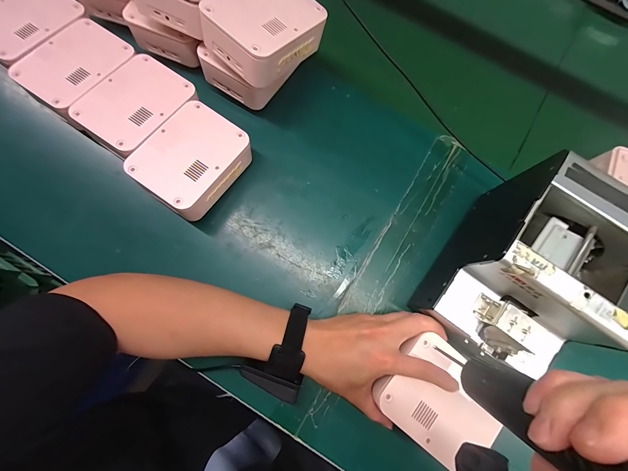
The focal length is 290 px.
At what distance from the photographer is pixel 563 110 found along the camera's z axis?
1.765 ft

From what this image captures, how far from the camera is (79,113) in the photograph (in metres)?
0.35

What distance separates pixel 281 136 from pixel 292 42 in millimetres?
119

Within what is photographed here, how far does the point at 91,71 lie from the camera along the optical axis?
365 mm

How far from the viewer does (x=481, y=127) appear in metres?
0.57

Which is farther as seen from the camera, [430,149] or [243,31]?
[430,149]

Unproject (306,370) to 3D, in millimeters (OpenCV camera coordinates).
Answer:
(-7, 138, 296)

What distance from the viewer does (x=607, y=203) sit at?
0.813 ft

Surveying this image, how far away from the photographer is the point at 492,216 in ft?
1.20

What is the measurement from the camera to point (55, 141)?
466mm

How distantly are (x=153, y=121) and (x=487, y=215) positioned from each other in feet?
1.41

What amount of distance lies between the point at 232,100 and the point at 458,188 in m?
0.34

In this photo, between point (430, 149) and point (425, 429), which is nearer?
point (425, 429)

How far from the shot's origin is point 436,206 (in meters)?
0.40

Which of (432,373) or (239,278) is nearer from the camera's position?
(432,373)

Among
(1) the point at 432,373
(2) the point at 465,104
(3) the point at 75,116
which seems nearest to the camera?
(1) the point at 432,373

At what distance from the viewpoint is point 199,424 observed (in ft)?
1.27

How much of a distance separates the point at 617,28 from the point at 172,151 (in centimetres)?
78.9

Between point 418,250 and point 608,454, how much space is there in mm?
280

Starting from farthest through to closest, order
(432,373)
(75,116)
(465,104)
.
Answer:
(465,104) → (75,116) → (432,373)

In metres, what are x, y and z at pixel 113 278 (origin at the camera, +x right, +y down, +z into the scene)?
(-0.208, 0.045, 0.301)

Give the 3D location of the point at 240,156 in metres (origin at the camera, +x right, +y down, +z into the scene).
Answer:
(-0.091, -0.099, 0.363)
